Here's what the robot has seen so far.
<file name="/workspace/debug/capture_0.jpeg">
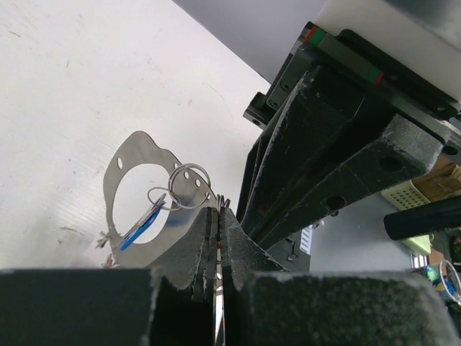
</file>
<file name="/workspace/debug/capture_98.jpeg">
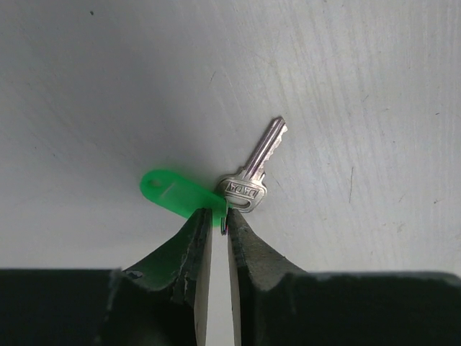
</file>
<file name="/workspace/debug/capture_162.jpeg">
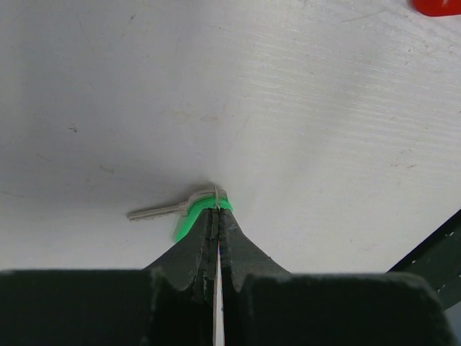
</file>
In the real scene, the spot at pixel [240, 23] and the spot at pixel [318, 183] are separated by 9.5 cm, point to point.
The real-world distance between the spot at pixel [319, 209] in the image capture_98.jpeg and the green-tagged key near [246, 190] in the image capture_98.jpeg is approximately 4.1 cm.
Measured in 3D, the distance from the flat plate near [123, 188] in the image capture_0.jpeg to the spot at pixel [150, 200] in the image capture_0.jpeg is 3.9 cm.
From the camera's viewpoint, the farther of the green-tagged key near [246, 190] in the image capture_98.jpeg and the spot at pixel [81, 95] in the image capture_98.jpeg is the green-tagged key near [246, 190] in the image capture_98.jpeg.
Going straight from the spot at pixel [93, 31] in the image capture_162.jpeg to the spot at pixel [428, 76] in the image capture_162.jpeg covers 13.2 cm.
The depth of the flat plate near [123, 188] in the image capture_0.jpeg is 41.0 cm.
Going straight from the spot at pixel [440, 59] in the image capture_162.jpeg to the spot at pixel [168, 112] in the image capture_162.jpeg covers 11.2 cm.
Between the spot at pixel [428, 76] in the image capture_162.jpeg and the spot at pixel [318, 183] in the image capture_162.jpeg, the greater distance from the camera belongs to the spot at pixel [318, 183] in the image capture_162.jpeg.
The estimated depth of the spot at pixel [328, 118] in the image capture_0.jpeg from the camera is 11.8 cm.
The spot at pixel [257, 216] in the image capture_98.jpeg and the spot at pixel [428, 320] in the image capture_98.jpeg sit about 13.2 cm from each other.
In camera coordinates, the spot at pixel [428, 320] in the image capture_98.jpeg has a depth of 3.1 cm.
